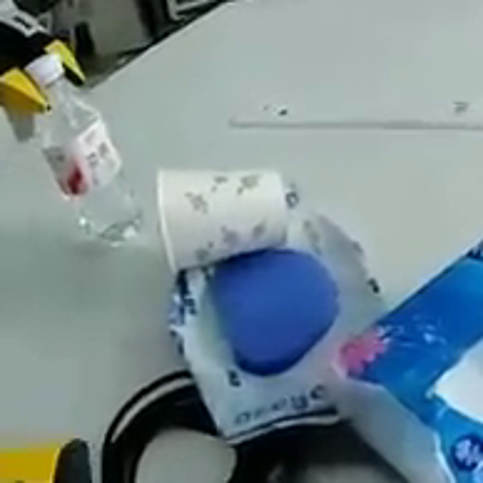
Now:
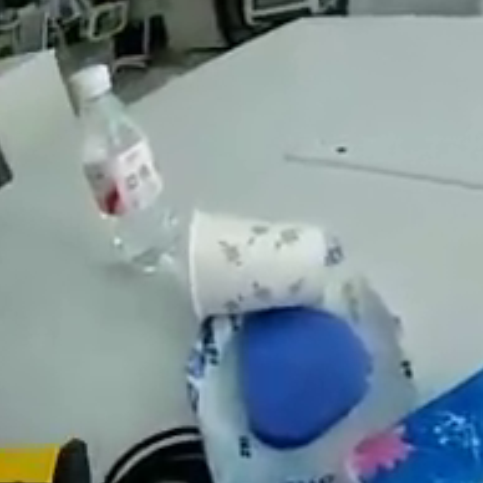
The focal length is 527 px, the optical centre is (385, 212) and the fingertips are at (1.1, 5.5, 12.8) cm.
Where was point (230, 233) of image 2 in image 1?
[194, 185]
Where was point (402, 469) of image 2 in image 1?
[384, 359]
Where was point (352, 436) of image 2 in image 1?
[333, 345]
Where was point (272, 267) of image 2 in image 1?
[237, 211]
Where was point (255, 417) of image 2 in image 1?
[239, 350]
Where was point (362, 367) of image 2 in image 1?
[330, 291]
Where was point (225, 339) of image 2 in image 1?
[200, 289]
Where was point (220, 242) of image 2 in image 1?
[186, 194]
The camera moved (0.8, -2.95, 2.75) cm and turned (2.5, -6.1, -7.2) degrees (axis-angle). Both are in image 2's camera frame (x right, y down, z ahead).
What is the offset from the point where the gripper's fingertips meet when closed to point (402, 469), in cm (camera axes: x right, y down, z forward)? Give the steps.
In image 1: (384, 359)
Lens distortion: too large to triangulate
Depth ~ 20.1 cm
Right of the camera ~ 0.7 cm
Down from the camera ~ 10.7 cm
Offset = (right, down, depth) - fingertips = (0.7, 10.7, 20.1) - (1.1, 5.5, 12.8) = (-0.4, 5.2, 7.3) cm
Between the fingers? no
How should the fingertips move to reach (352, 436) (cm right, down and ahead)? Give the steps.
In image 1: (333, 345)
Lens distortion: too large to triangulate
Depth ~ 26.3 cm
Right of the camera ~ -1.8 cm
Down from the camera ~ 12.0 cm
Offset = (right, down, depth) - fingertips = (-1.8, 12.0, 26.3) - (1.1, 5.5, 12.8) = (-2.9, 6.5, 13.5) cm
Between the fingers? no
